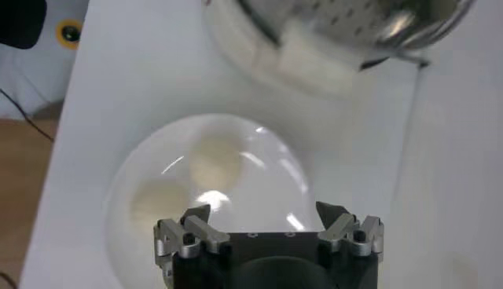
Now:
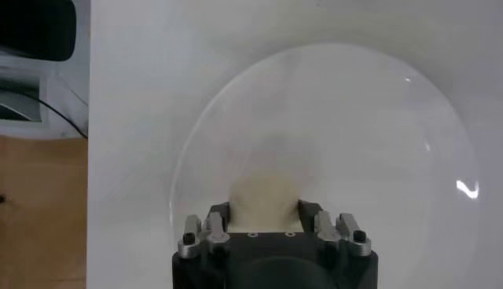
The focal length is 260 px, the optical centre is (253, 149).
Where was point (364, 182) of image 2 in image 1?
[242, 203]
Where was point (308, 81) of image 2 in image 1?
[214, 134]
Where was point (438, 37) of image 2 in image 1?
[304, 119]
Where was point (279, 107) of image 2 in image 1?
[193, 147]
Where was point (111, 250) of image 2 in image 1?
[56, 225]
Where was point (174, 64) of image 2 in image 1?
[128, 106]
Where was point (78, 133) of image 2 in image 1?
[23, 116]
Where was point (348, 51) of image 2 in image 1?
[241, 121]
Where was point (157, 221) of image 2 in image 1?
[95, 209]
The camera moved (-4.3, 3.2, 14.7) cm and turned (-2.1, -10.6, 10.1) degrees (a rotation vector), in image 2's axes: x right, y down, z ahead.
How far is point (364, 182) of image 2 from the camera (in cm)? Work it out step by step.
Same point in image 1: (242, 203)
Lens distortion: small
Corrected for the turn = (242, 203) rotated by (2.1, 10.6, -10.1) degrees = (299, 191)
Parallax in x = 299 − 364 = -65 px
Pixels from centre = 299 − 253 = 46 px
Depth = (focal length × move right − pixels from centre × move ahead) / parallax = (260 × (-4.3) − 46 × 14.7) / (-65) = (-1118 − 676.2) / (-65) = -1794.2 / (-65) = 27.6 cm
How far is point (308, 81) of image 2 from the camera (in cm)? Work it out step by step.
Same point in image 1: (214, 134)
Lens distortion: small
Corrected for the turn = (214, 134) rotated by (2.1, 10.6, -10.1) degrees = (259, 127)
Parallax in x = 259 − 308 = -49 px
Pixels from centre = 259 − 253 = 6 px
Depth = (focal length × move right − pixels from centre × move ahead) / parallax = (260 × (-4.3) − 6 × 14.7) / (-49) = (-1118 − 88.2) / (-49) = -1206.2 / (-49) = 24.6 cm
